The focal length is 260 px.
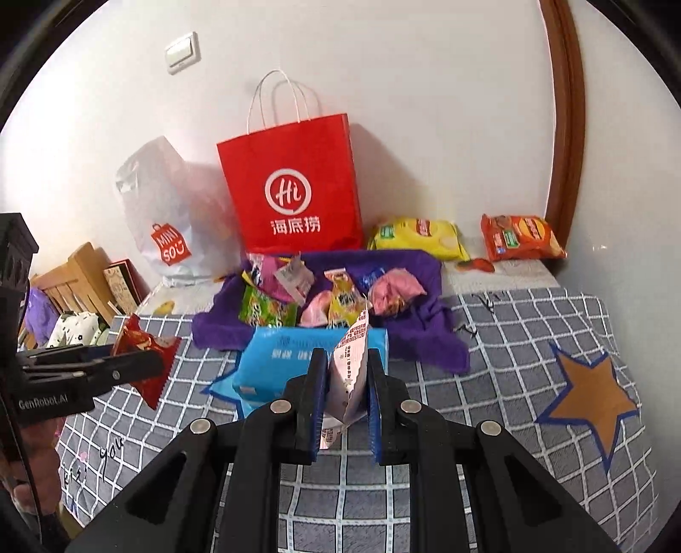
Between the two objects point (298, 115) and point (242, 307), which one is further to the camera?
point (298, 115)

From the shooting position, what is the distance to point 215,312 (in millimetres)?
368

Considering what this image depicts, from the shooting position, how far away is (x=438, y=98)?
0.373m

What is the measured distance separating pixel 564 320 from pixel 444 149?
15.04 inches

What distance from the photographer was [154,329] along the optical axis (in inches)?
15.24

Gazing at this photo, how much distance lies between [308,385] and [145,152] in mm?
499

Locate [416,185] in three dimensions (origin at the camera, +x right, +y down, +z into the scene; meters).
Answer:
(0.144, -0.212, 0.493)

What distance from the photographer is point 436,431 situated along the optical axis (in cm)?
6.6

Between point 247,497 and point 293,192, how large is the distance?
43.5 centimetres

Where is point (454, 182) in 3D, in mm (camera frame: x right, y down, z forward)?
(225, -222, 478)

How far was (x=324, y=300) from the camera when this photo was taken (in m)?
0.364

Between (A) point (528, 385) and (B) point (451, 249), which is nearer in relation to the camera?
(A) point (528, 385)

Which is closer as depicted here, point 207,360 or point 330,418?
point 330,418

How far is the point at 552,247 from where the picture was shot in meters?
0.422

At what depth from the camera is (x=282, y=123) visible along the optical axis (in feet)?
1.399

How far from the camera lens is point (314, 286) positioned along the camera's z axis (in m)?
0.439

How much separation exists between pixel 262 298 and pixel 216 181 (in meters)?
0.348

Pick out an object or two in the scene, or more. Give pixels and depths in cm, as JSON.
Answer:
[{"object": "yellow chip bag", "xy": [419, 238], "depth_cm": 46.7}, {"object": "pale pink snack packet", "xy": [347, 379], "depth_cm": 10.1}]
